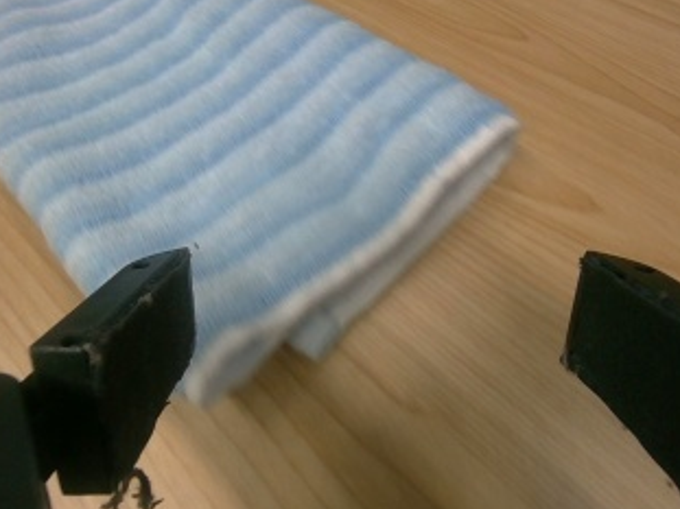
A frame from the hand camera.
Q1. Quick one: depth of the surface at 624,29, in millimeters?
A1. Around 211 mm

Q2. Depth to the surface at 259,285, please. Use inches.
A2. Around 5.7 in

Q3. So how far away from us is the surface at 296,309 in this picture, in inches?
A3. Around 5.5 in

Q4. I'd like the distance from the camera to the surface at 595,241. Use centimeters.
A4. Around 15.8 cm

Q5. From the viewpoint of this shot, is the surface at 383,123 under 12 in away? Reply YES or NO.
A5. YES

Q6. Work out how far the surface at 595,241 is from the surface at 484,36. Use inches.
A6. Around 4.3 in

